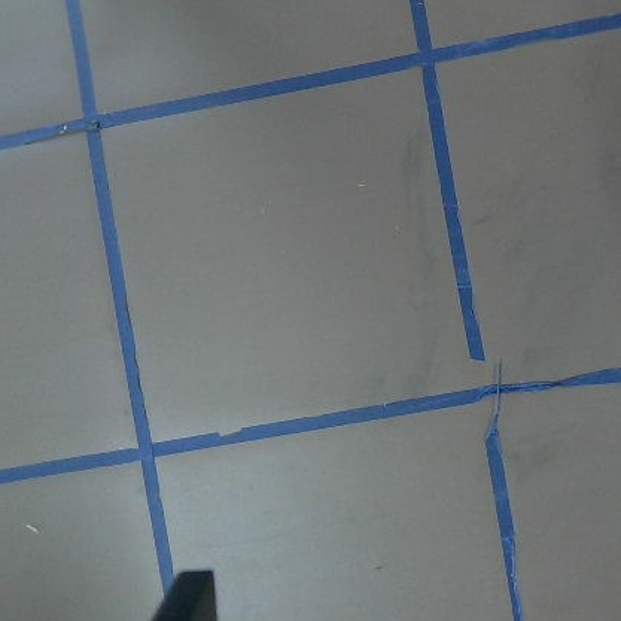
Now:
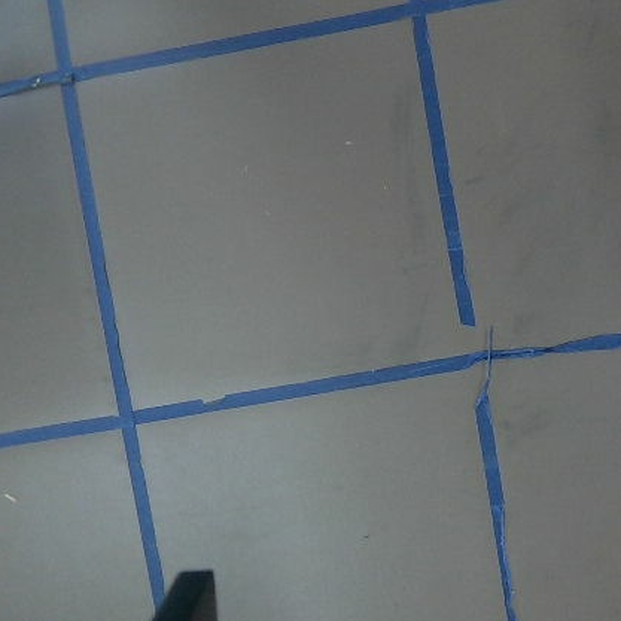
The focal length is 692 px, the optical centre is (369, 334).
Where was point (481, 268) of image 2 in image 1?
[490, 305]
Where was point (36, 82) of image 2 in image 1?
[63, 129]
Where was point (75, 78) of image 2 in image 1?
[100, 125]
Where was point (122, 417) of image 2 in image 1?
[141, 450]
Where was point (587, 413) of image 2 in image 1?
[595, 446]
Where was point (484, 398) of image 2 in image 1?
[494, 431]
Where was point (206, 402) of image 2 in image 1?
[222, 435]
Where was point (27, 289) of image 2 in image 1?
[52, 326]
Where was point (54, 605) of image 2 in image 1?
out of view
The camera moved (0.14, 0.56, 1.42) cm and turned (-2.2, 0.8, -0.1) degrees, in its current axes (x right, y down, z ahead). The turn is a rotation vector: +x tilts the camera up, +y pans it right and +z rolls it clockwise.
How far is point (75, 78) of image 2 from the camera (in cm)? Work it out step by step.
Match in image 1: (100, 125)
Lens distortion: small
Without the rotation = (100, 125) rotated by (2.2, -0.8, 0.1) degrees = (86, 94)
Disparity in y = 94 - 78 = 16 px
Pixels from centre = 94 - 334 = -240 px
Depth = (focal length * move down - pixels from centre * move ahead) / disparity = (692 * 0.56 - (-240) * 1.42) / 16 = (387.52 - (-340.8)) / 16 = 728.32 / 16 = 45.5 cm
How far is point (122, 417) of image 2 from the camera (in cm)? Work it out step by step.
Match in image 1: (141, 450)
Lens distortion: small
Without the rotation = (141, 450) rotated by (2.2, -0.8, 0.1) degrees = (131, 423)
Disparity in x = 131 - 122 = 9 px, too small to triangulate
Depth ~ 47.4 cm
